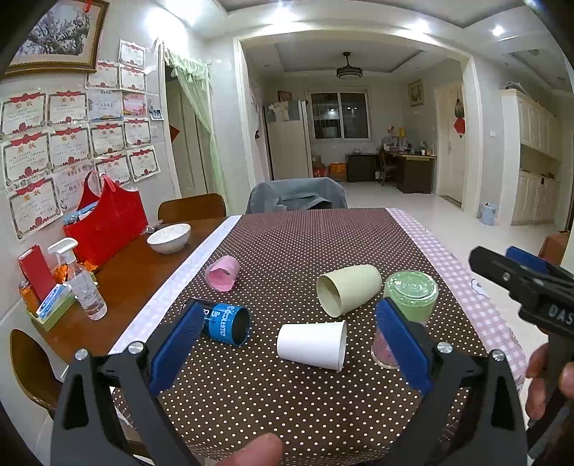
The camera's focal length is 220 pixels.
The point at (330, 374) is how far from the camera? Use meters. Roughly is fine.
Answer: 0.27 meters, roughly.
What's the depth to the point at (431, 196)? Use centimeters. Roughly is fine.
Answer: Roughly 326 centimeters.
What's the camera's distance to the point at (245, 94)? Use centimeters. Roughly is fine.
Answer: That's 205 centimeters.
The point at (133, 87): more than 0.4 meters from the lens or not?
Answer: yes
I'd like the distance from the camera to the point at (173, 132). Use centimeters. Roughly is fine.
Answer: The point at (173, 132) sits about 198 centimeters away.
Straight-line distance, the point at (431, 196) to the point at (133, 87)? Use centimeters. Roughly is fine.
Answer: Best guess: 426 centimeters.
